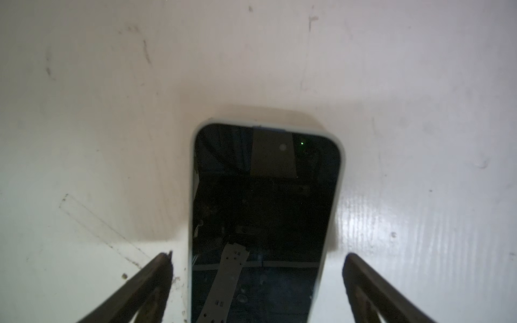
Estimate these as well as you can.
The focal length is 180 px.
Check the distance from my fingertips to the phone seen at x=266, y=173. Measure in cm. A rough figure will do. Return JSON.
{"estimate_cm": 5}
